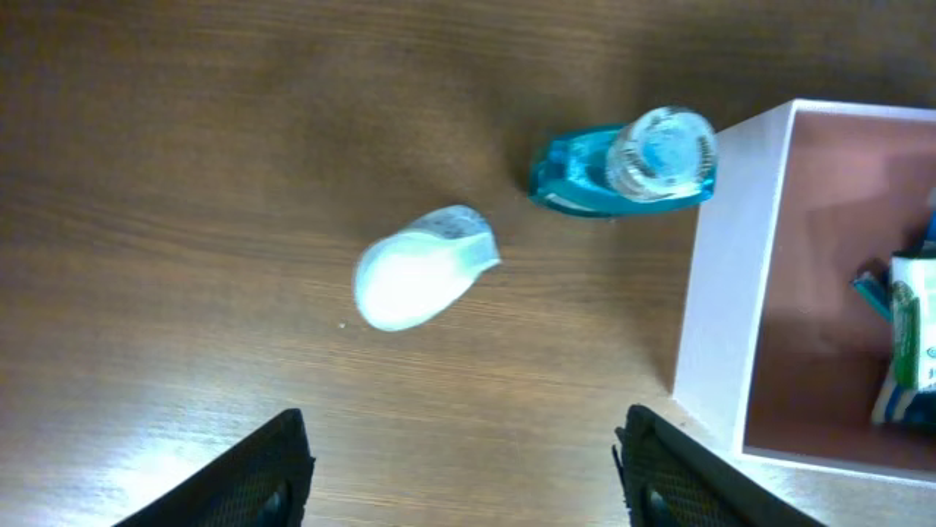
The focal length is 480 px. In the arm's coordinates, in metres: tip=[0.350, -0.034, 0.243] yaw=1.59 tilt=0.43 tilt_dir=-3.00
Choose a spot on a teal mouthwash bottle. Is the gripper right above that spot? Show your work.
Teal mouthwash bottle: pixel (616, 169)
Going straight down, the gripper lands at: (486, 299)
Error right in the picture ~ 0.051 m
Error up in the picture ~ 0.068 m
Picture right, in the arm's axes = (cos(yaw), sin(yaw)) = (cos(1.59), sin(1.59)) = (-0.019, 1.000)
Picture up, in the arm's axes = (-sin(yaw), cos(yaw)) = (-1.000, -0.019)
Move = error right * picture right + error up * picture up = 0.051 * (-0.019, 1.000) + 0.068 * (-1.000, -0.019) = (-0.069, 0.050) m
New position = tip + move = (0.350, -0.034) + (-0.069, 0.050) = (0.281, 0.016) m
Length of the move = sqrt((-0.069)**2 + 0.050**2) = 0.085 m
Lined up (within 0.02 m)? 0.085 >= 0.02, so no
